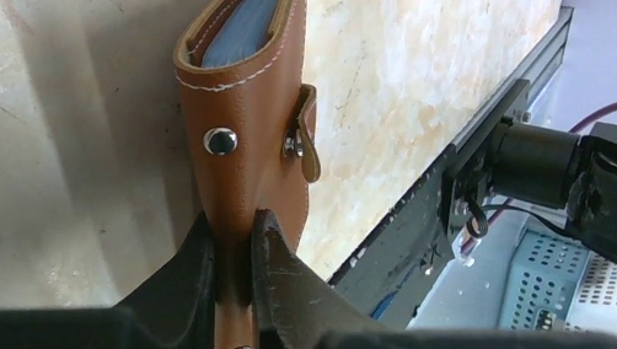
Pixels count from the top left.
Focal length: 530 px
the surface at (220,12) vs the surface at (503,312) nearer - The surface at (220,12)
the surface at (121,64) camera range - 12.6 centimeters
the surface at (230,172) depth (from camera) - 11.2 centimeters
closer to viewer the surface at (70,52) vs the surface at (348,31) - The surface at (70,52)
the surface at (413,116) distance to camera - 31.6 centimeters
